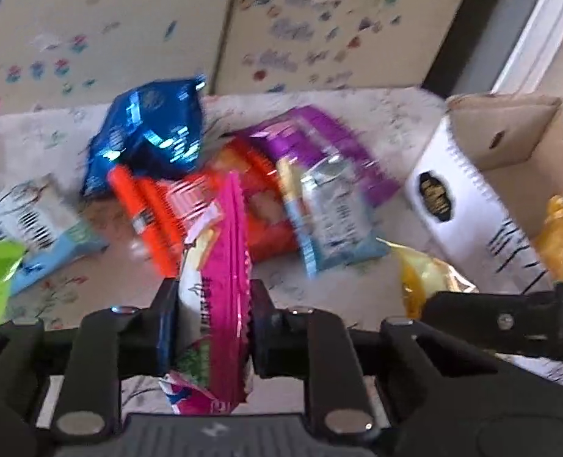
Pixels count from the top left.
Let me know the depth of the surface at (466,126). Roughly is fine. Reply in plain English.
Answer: The camera's distance to the surface at (466,126) comes out to 0.32 m.
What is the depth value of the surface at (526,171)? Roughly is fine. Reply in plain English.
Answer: The distance from the camera to the surface at (526,171) is 0.41 m.
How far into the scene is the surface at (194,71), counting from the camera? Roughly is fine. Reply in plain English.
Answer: The depth of the surface at (194,71) is 0.34 m.
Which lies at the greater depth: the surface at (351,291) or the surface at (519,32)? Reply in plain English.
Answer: Out of the surface at (351,291) and the surface at (519,32), the one further from the camera is the surface at (519,32).
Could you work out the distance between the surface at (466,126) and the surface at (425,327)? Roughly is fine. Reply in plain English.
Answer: The 3D distance between the surface at (466,126) and the surface at (425,327) comes to 0.26 m.
